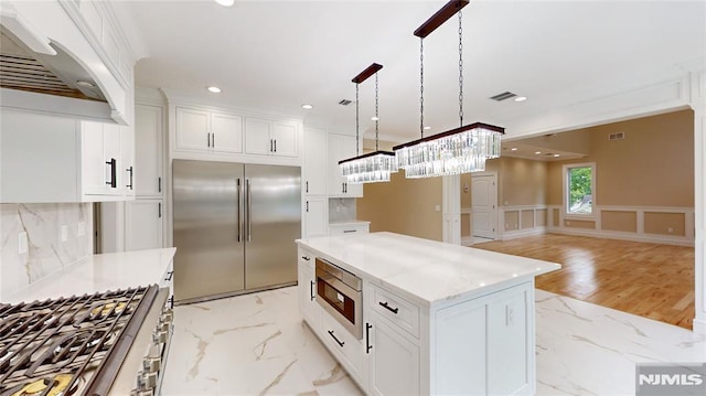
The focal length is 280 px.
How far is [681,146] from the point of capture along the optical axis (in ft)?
22.2

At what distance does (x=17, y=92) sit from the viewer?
3.64 ft

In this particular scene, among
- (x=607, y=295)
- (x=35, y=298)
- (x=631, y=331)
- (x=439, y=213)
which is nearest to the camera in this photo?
(x=35, y=298)

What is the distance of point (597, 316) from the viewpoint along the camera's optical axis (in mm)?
3033

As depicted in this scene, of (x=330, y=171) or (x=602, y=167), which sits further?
(x=602, y=167)

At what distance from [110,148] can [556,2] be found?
307cm

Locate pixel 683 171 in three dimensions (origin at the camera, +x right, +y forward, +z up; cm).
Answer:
(787, 677, 63)

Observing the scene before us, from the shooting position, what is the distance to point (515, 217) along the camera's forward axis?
8586 millimetres

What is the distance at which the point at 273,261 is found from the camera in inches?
153

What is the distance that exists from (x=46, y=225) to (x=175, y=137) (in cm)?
200

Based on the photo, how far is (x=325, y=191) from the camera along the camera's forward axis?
4566mm

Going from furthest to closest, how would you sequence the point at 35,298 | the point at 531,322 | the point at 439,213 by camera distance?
the point at 439,213 > the point at 531,322 > the point at 35,298

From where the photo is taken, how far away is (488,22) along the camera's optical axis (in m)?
2.03

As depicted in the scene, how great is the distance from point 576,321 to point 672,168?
23.3 feet

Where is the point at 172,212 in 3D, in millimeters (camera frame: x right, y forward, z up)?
(-2100, 3311, -167)

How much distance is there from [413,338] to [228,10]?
90.6 inches

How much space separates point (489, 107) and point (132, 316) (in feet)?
14.4

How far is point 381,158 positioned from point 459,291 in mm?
1575

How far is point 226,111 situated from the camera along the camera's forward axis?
3.73 m

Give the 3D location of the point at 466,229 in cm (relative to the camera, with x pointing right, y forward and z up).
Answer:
(324, 814, -92)

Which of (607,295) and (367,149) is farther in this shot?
(367,149)

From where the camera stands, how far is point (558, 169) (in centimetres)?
921

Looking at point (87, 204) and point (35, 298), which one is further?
point (87, 204)
